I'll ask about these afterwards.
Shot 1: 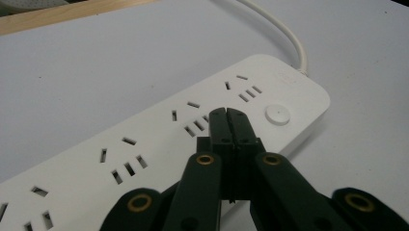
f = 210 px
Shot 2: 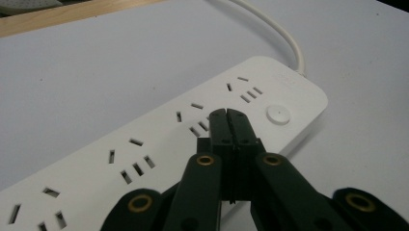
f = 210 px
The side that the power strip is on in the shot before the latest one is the left.
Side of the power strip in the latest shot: left.
